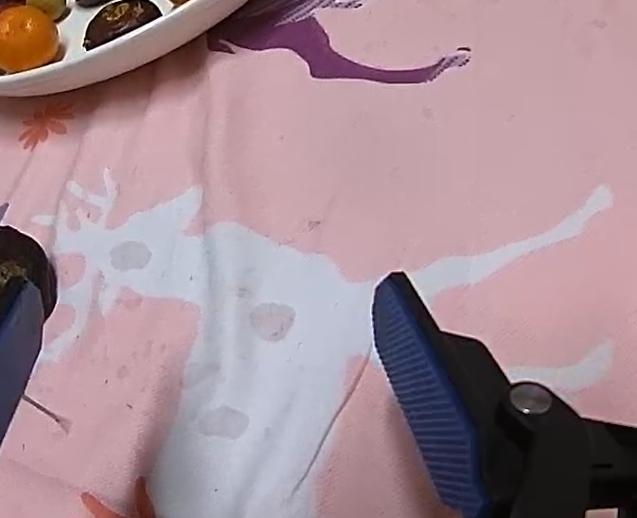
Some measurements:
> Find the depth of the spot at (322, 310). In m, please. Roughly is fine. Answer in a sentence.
The camera sees the spot at (322, 310) at a depth of 0.18 m.
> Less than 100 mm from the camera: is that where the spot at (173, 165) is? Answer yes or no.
No
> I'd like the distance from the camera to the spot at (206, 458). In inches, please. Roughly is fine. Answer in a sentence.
Looking through the camera, the spot at (206, 458) is about 6 in away.
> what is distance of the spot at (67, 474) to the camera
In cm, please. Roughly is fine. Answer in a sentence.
Measured from the camera, the spot at (67, 474) is 17 cm away.
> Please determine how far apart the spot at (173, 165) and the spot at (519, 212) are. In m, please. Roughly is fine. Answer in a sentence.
A string stretched from the spot at (173, 165) to the spot at (519, 212) would measure 0.13 m.
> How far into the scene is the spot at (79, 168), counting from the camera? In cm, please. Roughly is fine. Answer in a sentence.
The distance between the lens and the spot at (79, 168) is 24 cm.
